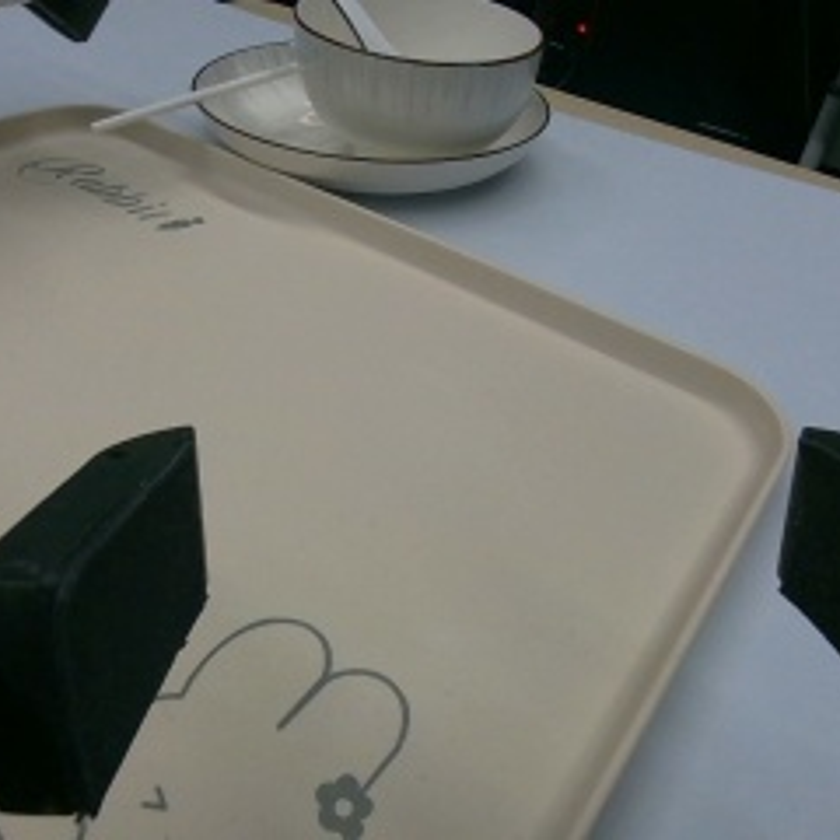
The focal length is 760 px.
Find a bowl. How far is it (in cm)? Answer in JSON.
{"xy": [432, 96], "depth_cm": 32.9}
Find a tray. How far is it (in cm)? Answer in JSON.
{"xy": [5, 292], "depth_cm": 28.0}
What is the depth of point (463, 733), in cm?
16.8
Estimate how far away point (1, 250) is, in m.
0.301
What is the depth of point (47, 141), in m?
0.378
